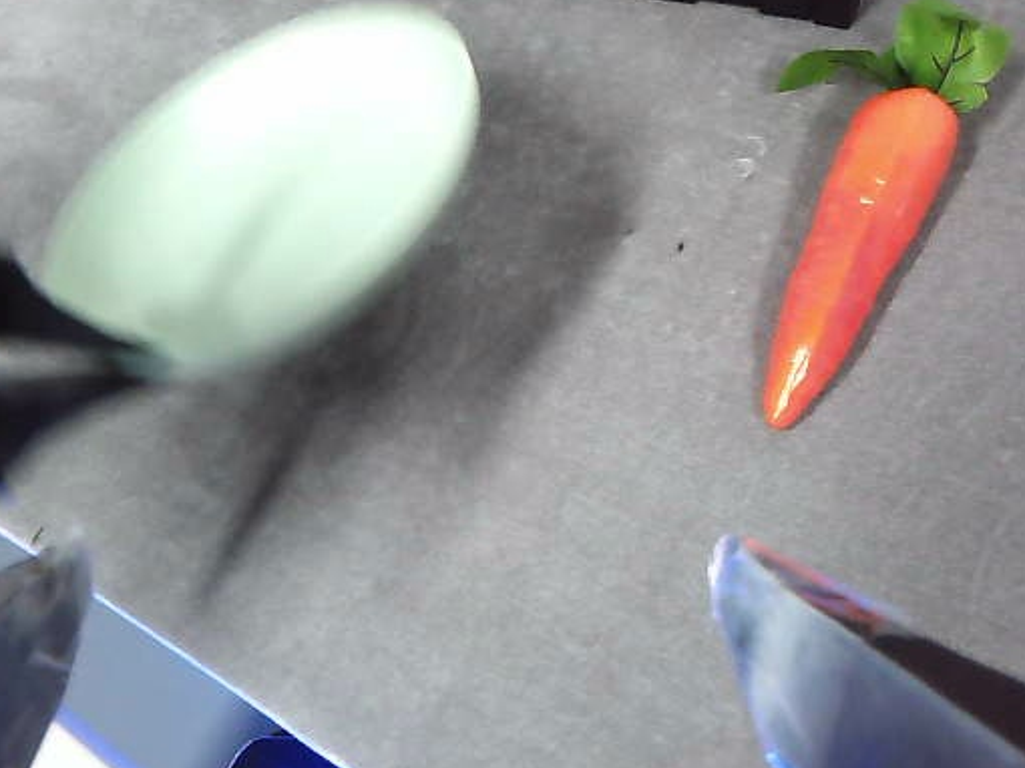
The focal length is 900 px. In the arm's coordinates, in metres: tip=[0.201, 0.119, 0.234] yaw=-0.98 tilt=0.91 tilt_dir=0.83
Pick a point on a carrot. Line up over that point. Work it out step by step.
Carrot: pixel (891, 163)
Spot straight below the gripper: (583, 753)
Error right in the picture ≈ 0.136 m
Error up in the picture ≈ 0.195 m
Picture right, in the arm's axes = (cos(yaw), sin(yaw)) = (cos(-0.98), sin(-0.98)) = (0.557, -0.830)
Picture up, in the arm's axes = (-sin(yaw), cos(yaw)) = (0.830, 0.557)
Move = error right × picture right + error up × picture up = 0.136 × (0.557, -0.830) + 0.195 × (0.830, 0.557) = (0.238, -0.004) m
New position = tip + move = (0.201, 0.119) + (0.238, -0.004) = (0.439, 0.115) m
Length of the move = √(0.238² + (-0.004)²) = 0.238 m
Already lined up (within 0.02 m)? 0.238 ≥ 0.02, so no
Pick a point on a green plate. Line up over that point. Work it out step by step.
Green plate: pixel (258, 204)
Spot straight below the gripper: (583, 753)
Error right in the picture ≈ -0.123 m
Error up in the picture ≈ 0.233 m
Picture right, in the arm's axes = (cos(yaw), sin(yaw)) = (cos(-0.98), sin(-0.98)) = (0.557, -0.830)
Picture up, in the arm's axes = (-sin(yaw), cos(yaw)) = (0.830, 0.557)
Move = error right × picture right + error up × picture up = -0.123 × (0.557, -0.830) + 0.233 × (0.830, 0.557) = (0.125, 0.232) m
New position = tip + move = (0.201, 0.119) + (0.125, 0.232) = (0.326, 0.351) m
Length of the move = √(0.125² + 0.232²) = 0.264 m
Already lined up (within 0.02 m)? 0.264 ≥ 0.02, so no
